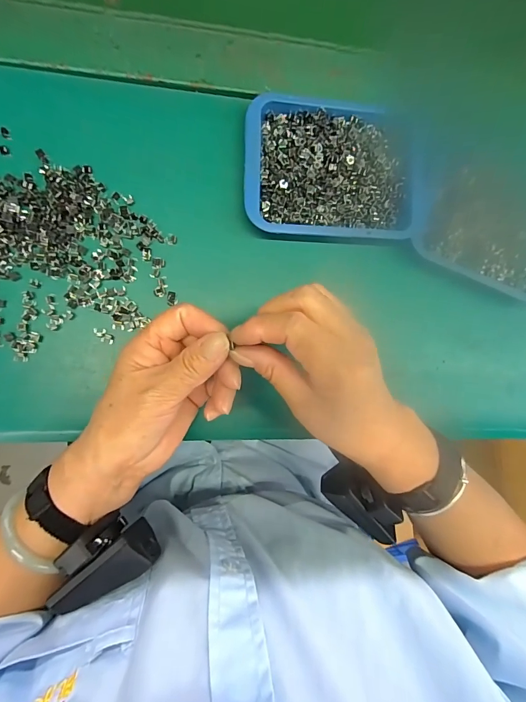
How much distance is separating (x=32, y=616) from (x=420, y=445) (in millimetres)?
289

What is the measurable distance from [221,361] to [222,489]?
0.22 metres

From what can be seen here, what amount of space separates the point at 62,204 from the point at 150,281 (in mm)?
90

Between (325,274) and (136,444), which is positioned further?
(325,274)

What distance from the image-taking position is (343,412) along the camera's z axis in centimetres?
21.0

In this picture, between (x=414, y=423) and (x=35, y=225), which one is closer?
(x=414, y=423)

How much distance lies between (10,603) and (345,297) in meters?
0.36

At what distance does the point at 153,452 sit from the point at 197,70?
317 mm

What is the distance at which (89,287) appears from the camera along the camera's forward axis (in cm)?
29.7

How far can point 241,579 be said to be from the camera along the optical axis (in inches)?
8.78

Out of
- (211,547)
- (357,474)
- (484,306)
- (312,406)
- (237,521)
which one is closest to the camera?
(312,406)

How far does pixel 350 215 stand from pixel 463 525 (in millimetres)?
266

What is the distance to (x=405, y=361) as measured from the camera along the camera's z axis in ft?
1.17

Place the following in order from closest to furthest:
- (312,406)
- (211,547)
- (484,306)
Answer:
(312,406) < (211,547) < (484,306)

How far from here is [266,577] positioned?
0.24 meters

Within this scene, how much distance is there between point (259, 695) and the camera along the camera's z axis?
165 millimetres

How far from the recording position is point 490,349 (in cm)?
35.4

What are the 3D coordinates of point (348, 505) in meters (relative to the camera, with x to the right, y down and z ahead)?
(0.063, 0.113, 0.267)

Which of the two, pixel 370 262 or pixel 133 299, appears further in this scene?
pixel 370 262

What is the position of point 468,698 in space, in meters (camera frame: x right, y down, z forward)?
(0.098, 0.166, 0.174)

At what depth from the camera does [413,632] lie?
206mm

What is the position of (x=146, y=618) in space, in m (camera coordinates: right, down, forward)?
(-0.064, 0.148, 0.202)

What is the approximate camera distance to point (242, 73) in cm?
31.8
